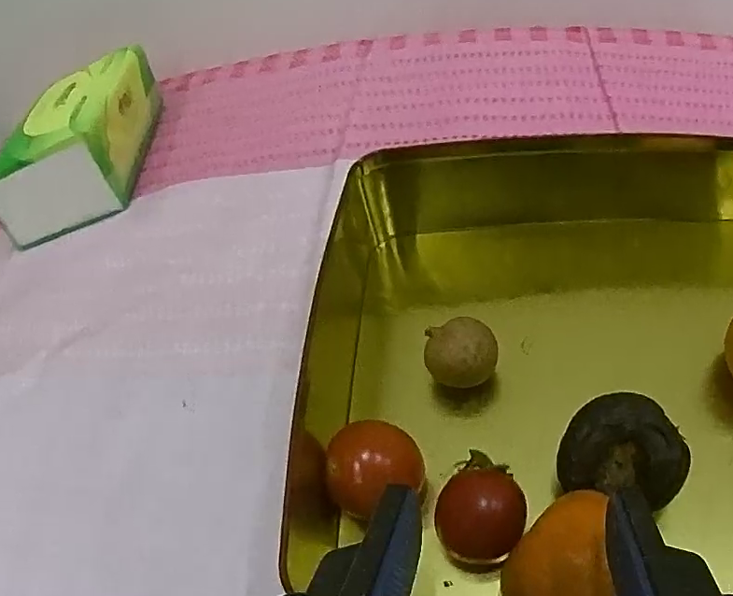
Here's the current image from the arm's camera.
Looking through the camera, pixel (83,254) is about 12.7 inches away.
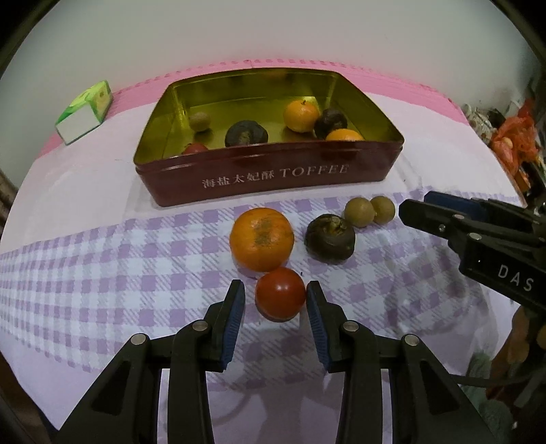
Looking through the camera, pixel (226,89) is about 9.2 inches away.
